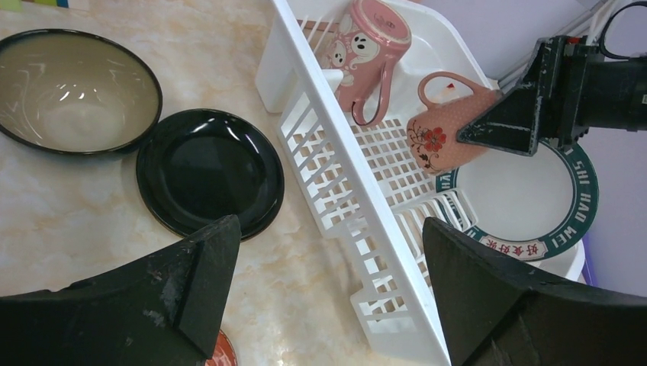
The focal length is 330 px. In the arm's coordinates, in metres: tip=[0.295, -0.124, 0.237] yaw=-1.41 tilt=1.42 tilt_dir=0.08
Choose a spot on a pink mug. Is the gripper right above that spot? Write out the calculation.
Pink mug: pixel (369, 46)
Where the gripper would land: (217, 304)
Error right in the picture ~ 0.088 m
Error up in the picture ~ 0.261 m
Picture right, in the arm's axes = (cos(yaw), sin(yaw)) = (cos(-1.41), sin(-1.41)) = (0.160, -0.987)
Picture up, in the arm's axes = (-sin(yaw), cos(yaw)) = (0.987, 0.160)
Move = error right * picture right + error up * picture up = 0.088 * (0.160, -0.987) + 0.261 * (0.987, 0.160) = (0.272, -0.045) m
Target = tip + move = (0.295, -0.124) + (0.272, -0.045) = (0.567, -0.169) m
Length of the move = sqrt(0.272**2 + (-0.045)**2) = 0.276 m
Lined up (within 0.02 m)? 0.276 >= 0.02, so no
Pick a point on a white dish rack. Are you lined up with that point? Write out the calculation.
White dish rack: pixel (367, 188)
Where the gripper would land: (217, 304)
Error right in the picture ~ 0.076 m
Error up in the picture ~ 0.076 m
Picture right, in the arm's axes = (cos(yaw), sin(yaw)) = (cos(-1.41), sin(-1.41)) = (0.160, -0.987)
Picture up, in the arm's axes = (-sin(yaw), cos(yaw)) = (0.987, 0.160)
Move = error right * picture right + error up * picture up = 0.076 * (0.160, -0.987) + 0.076 * (0.987, 0.160) = (0.087, -0.063) m
Target = tip + move = (0.295, -0.124) + (0.087, -0.063) = (0.382, -0.187) m
Length of the move = sqrt(0.087**2 + (-0.063)**2) = 0.107 m
Lined up (within 0.02 m)? 0.107 >= 0.02, so no
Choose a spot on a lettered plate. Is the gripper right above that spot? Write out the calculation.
Lettered plate: pixel (533, 194)
Where the gripper would land: (217, 304)
Error right in the picture ~ 0.353 m
Error up in the picture ~ 0.148 m
Picture right, in the arm's axes = (cos(yaw), sin(yaw)) = (cos(-1.41), sin(-1.41)) = (0.160, -0.987)
Picture up, in the arm's axes = (-sin(yaw), cos(yaw)) = (0.987, 0.160)
Move = error right * picture right + error up * picture up = 0.353 * (0.160, -0.987) + 0.148 * (0.987, 0.160) = (0.203, -0.325) m
Target = tip + move = (0.295, -0.124) + (0.203, -0.325) = (0.498, -0.449) m
Length of the move = sqrt(0.203**2 + (-0.325)**2) = 0.383 m
Lined up (within 0.02 m)? 0.383 >= 0.02, so no
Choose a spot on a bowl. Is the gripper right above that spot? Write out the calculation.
Bowl: pixel (82, 91)
Where the gripper would land: (217, 304)
Error right in the picture ~ -0.165 m
Error up in the picture ~ 0.171 m
Picture right, in the arm's axes = (cos(yaw), sin(yaw)) = (cos(-1.41), sin(-1.41)) = (0.160, -0.987)
Picture up, in the arm's axes = (-sin(yaw), cos(yaw)) = (0.987, 0.160)
Move = error right * picture right + error up * picture up = -0.165 * (0.160, -0.987) + 0.171 * (0.987, 0.160) = (0.142, 0.190) m
Target = tip + move = (0.295, -0.124) + (0.142, 0.190) = (0.437, 0.066) m
Length of the move = sqrt(0.142**2 + 0.190**2) = 0.237 m
Lined up (within 0.02 m)? 0.237 >= 0.02, so no
